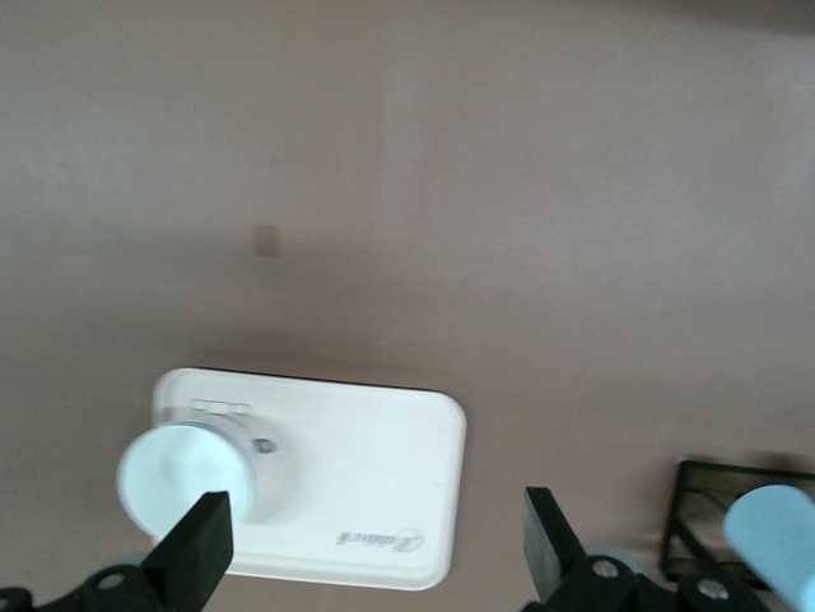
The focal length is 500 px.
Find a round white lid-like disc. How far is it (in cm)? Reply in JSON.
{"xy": [176, 462], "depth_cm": 49.1}
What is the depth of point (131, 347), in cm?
49.1
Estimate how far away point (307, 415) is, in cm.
49.7
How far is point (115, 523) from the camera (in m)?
0.523
